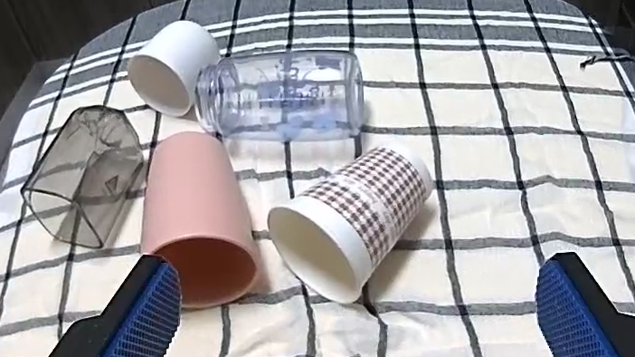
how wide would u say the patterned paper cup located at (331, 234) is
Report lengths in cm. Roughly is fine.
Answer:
approximately 6 cm
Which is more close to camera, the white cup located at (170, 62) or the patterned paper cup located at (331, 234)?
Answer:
the patterned paper cup
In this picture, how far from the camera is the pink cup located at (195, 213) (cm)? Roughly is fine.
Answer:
approximately 32 cm
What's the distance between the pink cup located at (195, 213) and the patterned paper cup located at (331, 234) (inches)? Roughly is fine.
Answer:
approximately 3 in
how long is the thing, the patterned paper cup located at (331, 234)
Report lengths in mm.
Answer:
approximately 107 mm
